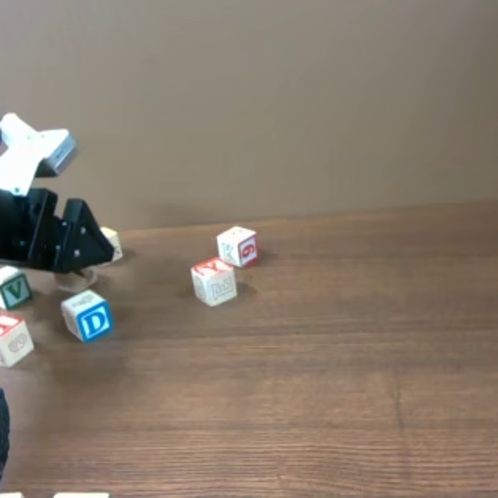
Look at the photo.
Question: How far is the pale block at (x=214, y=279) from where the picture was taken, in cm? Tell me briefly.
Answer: From the lens, the pale block at (x=214, y=279) is about 46.4 cm away.

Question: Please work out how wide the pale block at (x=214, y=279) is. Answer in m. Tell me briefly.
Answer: The true width of the pale block at (x=214, y=279) is 0.037 m.

